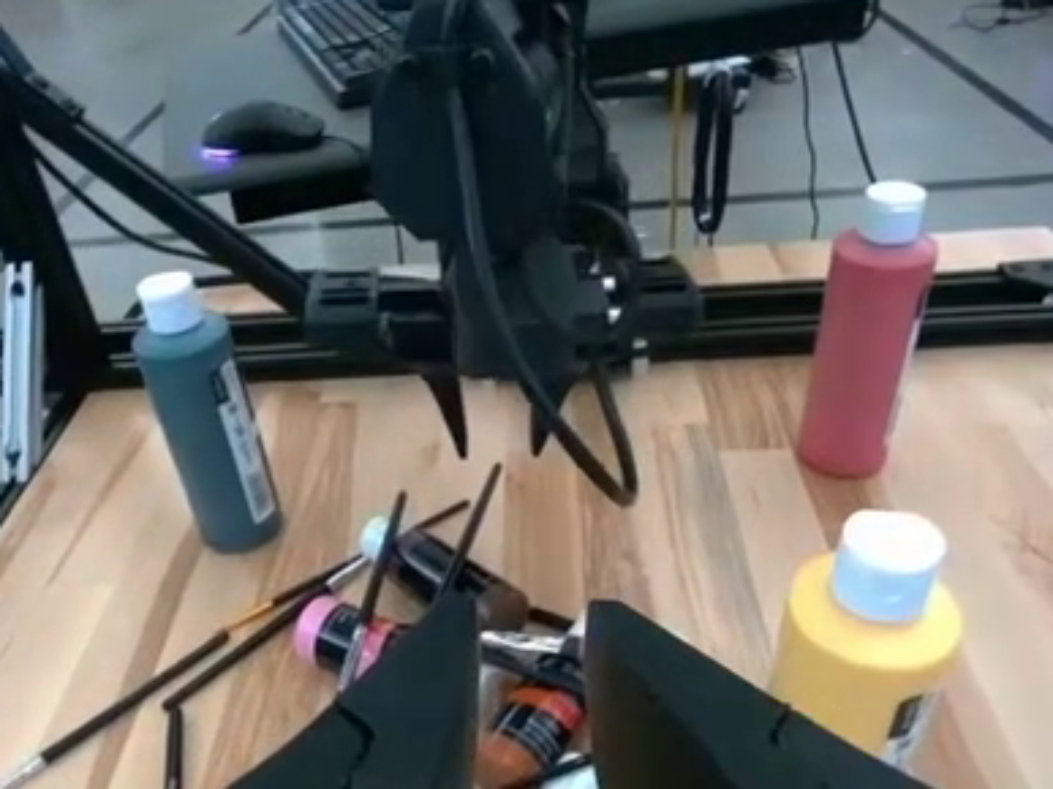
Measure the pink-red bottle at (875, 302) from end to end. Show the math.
Real size ≈ 16.5 cm
Edge pixels: (843, 477), (897, 183)
Size in the image = √((897 − 843)² + (477 − 183)²) = 299 px
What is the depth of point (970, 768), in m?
0.368
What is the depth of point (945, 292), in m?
0.642
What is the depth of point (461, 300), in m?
0.332
